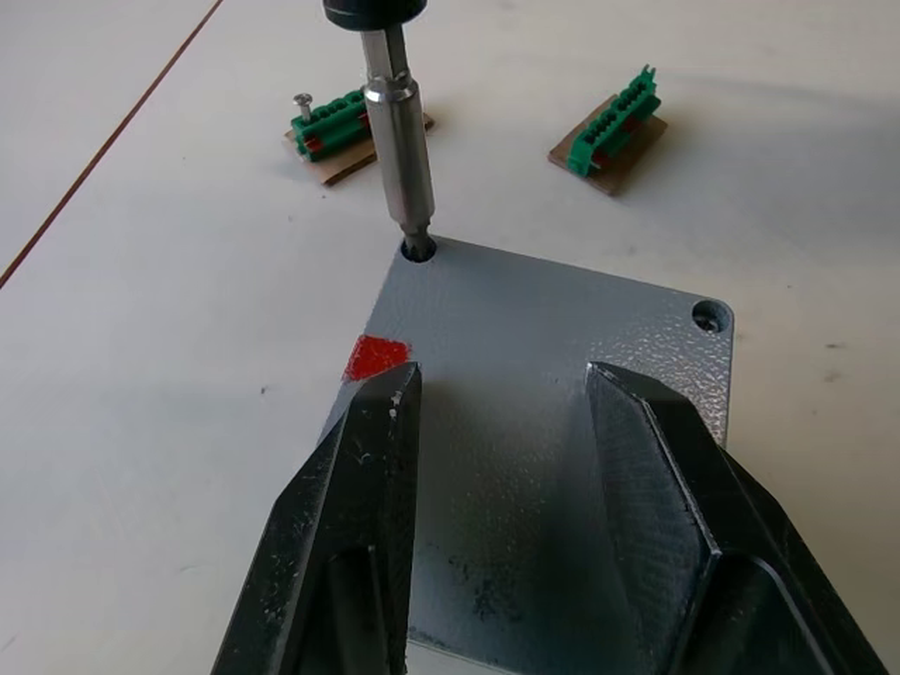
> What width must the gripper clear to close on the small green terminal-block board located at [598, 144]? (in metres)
Approximately 0.014 metres.
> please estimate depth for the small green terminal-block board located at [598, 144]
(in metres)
Approximately 0.189 metres.
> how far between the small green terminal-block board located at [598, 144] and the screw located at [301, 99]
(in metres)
Approximately 0.102 metres.
